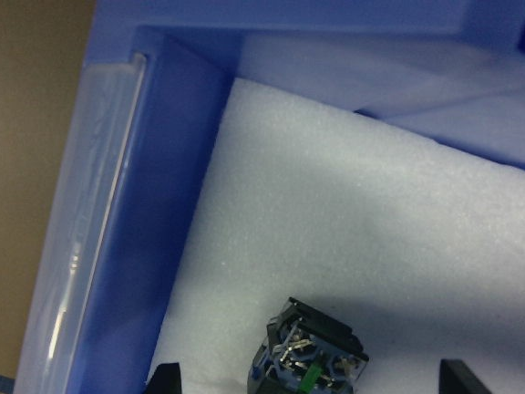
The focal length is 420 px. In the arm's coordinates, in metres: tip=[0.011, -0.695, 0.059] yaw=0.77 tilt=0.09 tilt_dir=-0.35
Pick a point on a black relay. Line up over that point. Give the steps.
Black relay: at (313, 364)
Spot straight below the gripper: (306, 371)
Error right in the picture ≈ 0.002 m
Error up in the picture ≈ 0.004 m
Picture right, in the arm's axes = (cos(yaw), sin(yaw)) = (cos(0.77), sin(0.77)) = (0.718, 0.696)
Picture up, in the arm's axes = (-sin(yaw), cos(yaw)) = (-0.696, 0.718)
Move = error right · picture right + error up · picture up = 0.002 · (0.718, 0.696) + 0.004 · (-0.696, 0.718) = (-0.001, 0.004) m
Goal = tip + move = (0.011, -0.695) + (-0.001, 0.004) = (0.010, -0.691) m
Distance to move = √((-0.001)² + 0.004²) = 0.004 m
Already lined up (within 0.02 m)? 0.004 < 0.02, so yes
